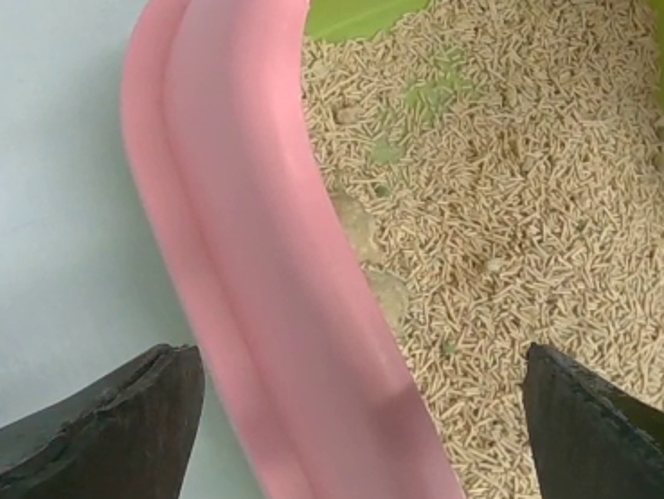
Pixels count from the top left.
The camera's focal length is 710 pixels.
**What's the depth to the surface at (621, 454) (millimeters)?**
90 millimeters

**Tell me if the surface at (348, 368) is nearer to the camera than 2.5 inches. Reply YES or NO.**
NO

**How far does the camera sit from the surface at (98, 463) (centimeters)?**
10 centimeters

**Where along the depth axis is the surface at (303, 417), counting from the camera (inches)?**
7 inches

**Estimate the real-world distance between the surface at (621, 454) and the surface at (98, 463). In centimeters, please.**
7 centimeters

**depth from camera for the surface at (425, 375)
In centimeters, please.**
27 centimeters

